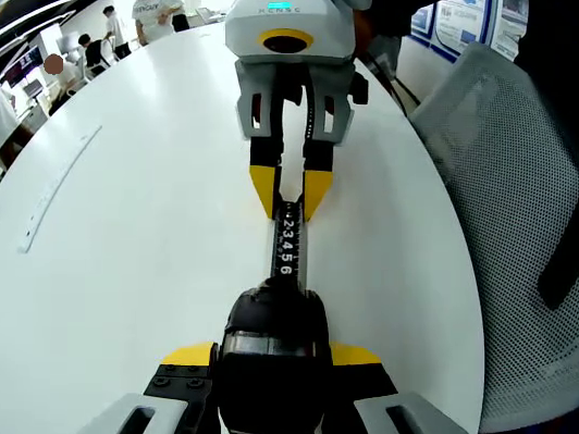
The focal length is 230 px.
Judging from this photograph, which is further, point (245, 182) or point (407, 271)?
point (245, 182)

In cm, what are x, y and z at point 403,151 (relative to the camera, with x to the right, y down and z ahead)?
(14.6, -8.6, 26.4)

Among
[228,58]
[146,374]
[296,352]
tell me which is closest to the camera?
[296,352]

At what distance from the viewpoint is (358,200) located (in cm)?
21.7

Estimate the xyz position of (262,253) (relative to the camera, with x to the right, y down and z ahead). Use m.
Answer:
(-0.022, 0.030, 0.186)

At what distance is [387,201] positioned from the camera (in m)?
0.22

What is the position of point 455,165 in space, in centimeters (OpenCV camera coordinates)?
(22.2, -7.2, 24.6)

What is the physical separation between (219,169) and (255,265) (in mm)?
122

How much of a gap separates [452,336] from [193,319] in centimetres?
21.5

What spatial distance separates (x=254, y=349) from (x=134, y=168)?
11.49 inches

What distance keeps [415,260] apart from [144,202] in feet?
0.92

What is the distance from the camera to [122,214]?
0.693 ft

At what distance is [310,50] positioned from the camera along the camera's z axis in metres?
0.11

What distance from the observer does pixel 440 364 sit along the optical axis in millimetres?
128

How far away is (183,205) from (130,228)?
66 millimetres

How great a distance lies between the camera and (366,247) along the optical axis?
18.9cm

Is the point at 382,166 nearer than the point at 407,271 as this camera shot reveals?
No

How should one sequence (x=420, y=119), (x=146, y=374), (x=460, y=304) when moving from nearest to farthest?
(x=146, y=374) → (x=460, y=304) → (x=420, y=119)

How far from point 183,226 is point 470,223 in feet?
1.05

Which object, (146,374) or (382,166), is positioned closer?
(146,374)

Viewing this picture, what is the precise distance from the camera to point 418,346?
0.457 feet

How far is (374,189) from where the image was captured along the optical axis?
226mm

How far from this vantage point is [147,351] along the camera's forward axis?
13.5cm
